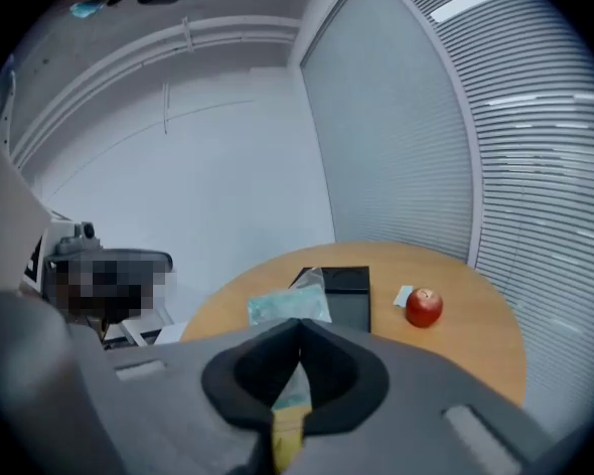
[request] I'd like to know the distance between the apple at x=423, y=305 and the black tray at x=345, y=299. Use m. Number only.
[reply] 0.170
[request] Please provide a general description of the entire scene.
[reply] A gripper is seen from close range in front of a wooden table with a curved edge, on which there are a black box-like object, a clear and pale green packet, and a round red fruit. Behind the table are a white wall and panels with horizontal blinds. On the left side, a chair and other equipment are visible, with part of that area pixelated.
[request] Which is more close to camera, the point at x=336, y=133 or the small white card at x=404, y=295?
[reply] small white card at x=404, y=295
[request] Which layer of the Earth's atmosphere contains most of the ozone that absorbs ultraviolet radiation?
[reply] The stratosphere contains most of the ozone that absorbs ultraviolet radiation.
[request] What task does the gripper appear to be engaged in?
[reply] Possibly handling items at a table
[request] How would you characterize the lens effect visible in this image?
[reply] Wide-angle, fisheye-like distortion with dark corners
[request] Is the black tray at x=345, y=299 less than 0.15 m out from the lens?
[reply] No
